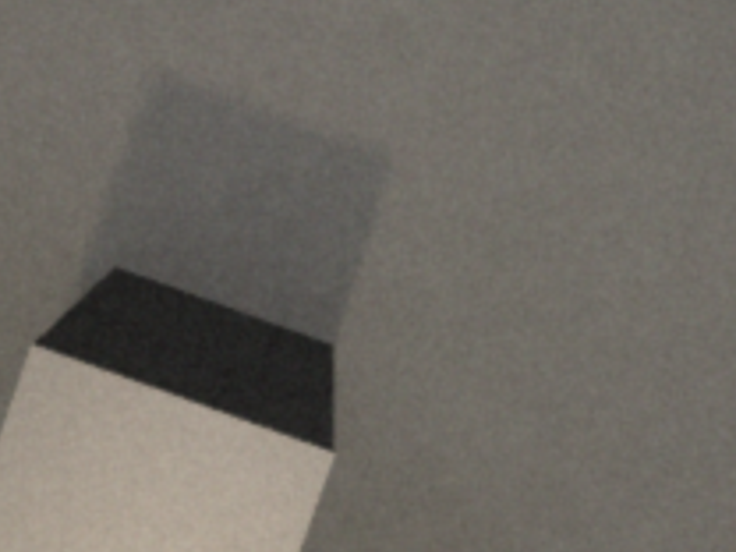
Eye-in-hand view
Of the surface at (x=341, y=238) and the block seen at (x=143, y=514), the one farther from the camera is the surface at (x=341, y=238).
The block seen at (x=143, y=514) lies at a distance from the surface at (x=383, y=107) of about 4 inches.
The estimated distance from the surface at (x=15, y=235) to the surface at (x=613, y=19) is 5 inches.
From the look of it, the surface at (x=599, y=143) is 9 inches from the camera.
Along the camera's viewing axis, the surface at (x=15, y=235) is 9 inches out.
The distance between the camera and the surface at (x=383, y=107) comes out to 9 inches.
